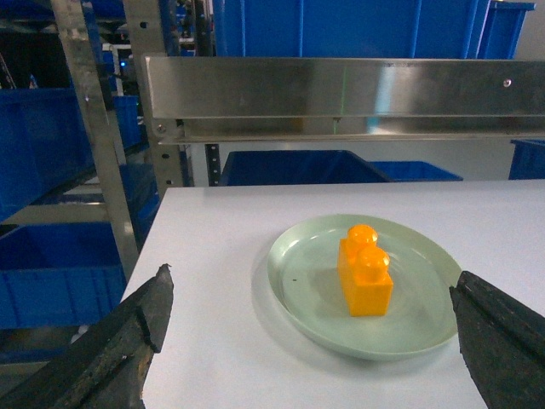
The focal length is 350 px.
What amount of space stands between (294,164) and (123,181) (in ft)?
1.604

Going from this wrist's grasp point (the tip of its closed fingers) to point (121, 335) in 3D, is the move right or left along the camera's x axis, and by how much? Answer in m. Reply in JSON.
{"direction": "left", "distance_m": 0.043}

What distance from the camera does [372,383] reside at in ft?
0.789

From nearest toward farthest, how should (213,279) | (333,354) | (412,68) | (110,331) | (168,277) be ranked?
(110,331) → (168,277) → (333,354) → (213,279) → (412,68)

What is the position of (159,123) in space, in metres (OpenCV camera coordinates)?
(-0.153, -0.114, 0.433)

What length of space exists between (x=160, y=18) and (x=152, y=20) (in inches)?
0.49

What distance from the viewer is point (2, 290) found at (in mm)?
862

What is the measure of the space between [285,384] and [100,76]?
1.594 ft

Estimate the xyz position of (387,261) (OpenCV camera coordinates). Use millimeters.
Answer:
(86, 39, 274)

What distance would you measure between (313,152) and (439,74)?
0.539m

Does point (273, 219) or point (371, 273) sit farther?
point (273, 219)

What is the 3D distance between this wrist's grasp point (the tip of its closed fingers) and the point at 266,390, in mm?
169

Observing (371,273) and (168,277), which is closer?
(168,277)

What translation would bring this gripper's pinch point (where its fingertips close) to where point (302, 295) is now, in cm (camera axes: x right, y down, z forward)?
(1.1, 5.0, 20.1)

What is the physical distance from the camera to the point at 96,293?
0.885m

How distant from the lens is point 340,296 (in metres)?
0.301

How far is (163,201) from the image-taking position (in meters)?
0.446

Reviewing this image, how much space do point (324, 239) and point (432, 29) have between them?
0.275m

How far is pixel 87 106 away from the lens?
1.651 ft

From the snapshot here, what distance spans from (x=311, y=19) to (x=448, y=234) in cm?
29.0

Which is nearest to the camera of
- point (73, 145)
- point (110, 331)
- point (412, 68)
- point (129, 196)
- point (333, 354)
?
point (110, 331)

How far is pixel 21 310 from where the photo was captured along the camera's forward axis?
90.0cm

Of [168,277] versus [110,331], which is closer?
[110,331]

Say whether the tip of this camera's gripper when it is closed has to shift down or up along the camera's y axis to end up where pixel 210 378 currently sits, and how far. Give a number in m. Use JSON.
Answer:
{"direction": "down", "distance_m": 0.095}

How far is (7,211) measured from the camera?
21.36 inches

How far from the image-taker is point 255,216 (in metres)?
0.418

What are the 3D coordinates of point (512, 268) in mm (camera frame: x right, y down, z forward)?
(236, 57, 347)
